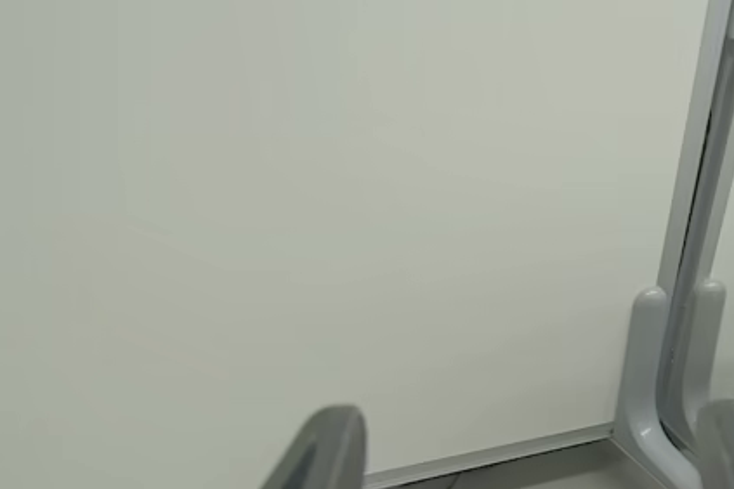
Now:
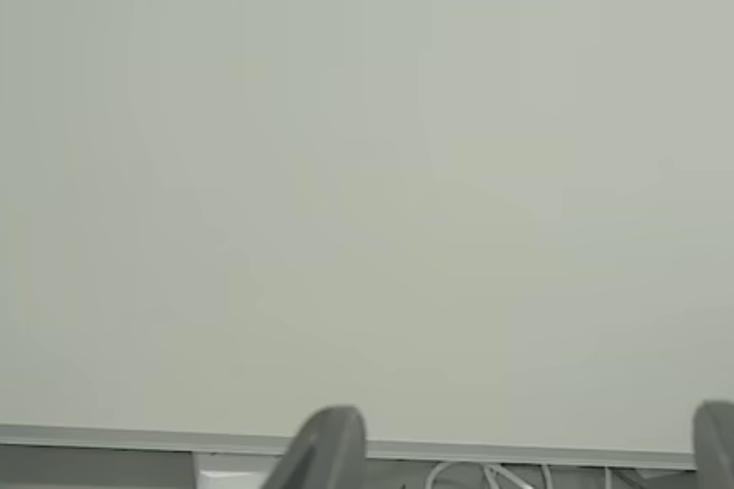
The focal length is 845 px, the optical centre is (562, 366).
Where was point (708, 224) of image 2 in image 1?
[350, 232]
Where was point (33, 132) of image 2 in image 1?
out of view
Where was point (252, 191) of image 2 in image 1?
out of view
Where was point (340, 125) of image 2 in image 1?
out of view
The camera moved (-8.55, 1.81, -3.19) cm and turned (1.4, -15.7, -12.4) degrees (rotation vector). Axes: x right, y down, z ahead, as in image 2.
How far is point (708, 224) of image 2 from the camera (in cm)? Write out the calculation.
In image 1: (350, 232)
Lens distortion: small
Corrected for the turn = (350, 232) rotated by (-1.4, 15.7, 12.4) degrees = (615, 240)
Parallax in x = 615 - 708 = -93 px
Pixels from centre = 615 - 562 = 53 px
Depth = (focal length * move right - pixels from centre * move ahead) / parallax = (845 * (-8.55) - 53 * (-3.19)) / (-93) = (-7224.75 - (-169.07)) / (-93) = -7055.68 / (-93) = 75.9 cm
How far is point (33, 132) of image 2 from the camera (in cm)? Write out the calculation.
In image 1: out of view, so can't triangulate
Depth ≈ 62.5 cm
